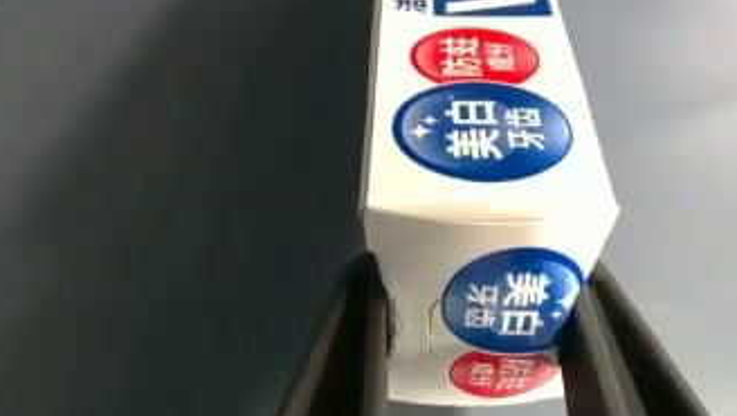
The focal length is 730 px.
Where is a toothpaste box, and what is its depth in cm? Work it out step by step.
Pixel: (490, 208)
Endpoints: (367, 145), (598, 145)
Size in the image = 598 - 367 = 231 px
Physical size ≈ 3.4 cm
Depth = focal length × physical size / size in the image = 730 × 3.4 / 231 = 10.7 cm
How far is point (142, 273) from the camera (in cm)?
19.0
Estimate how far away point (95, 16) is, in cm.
25.7
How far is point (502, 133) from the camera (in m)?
0.11
